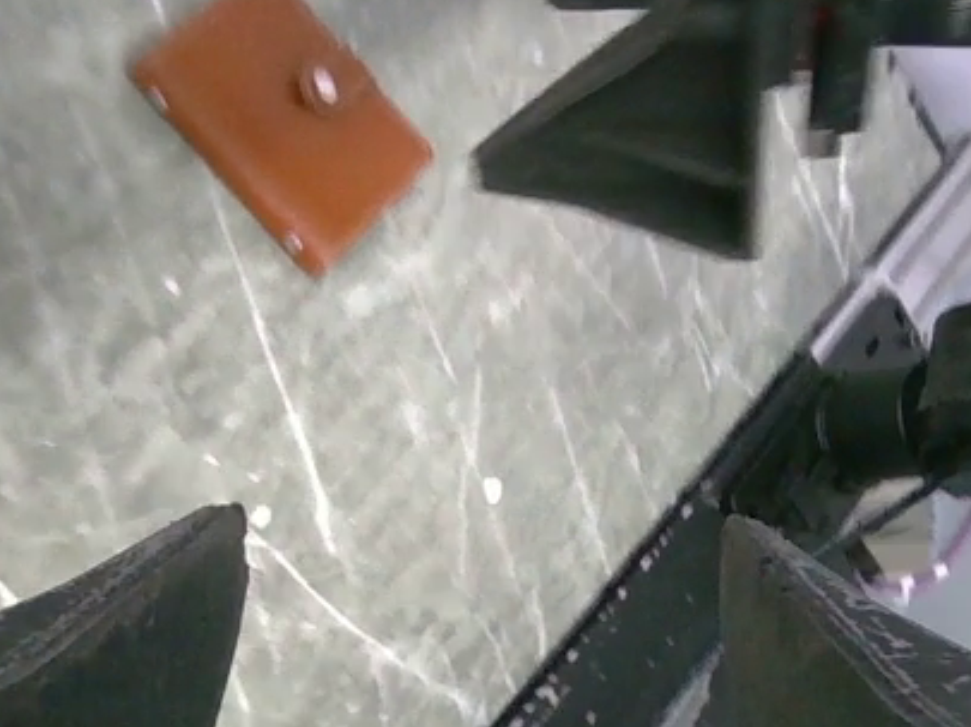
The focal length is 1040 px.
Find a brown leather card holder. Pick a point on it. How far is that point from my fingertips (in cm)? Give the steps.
Where the fingertips would meet: at (479, 533), depth ≈ 14.9 cm
Brown leather card holder: at (252, 80), depth ≈ 41.0 cm
Forward = object depth - fingertip depth = 41.0 - 14.9 = 26.1 cm
Right of the fingertips ≈ -10.1 cm
Down from the fingertips ≈ -14.9 cm
Total distance = √(forward² + right² + down²) = √(26.1² + (-10.1)² + (-14.9)²) = 31.7 cm
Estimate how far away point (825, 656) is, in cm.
9.8
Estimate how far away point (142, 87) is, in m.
0.398
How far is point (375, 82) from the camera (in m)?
0.442
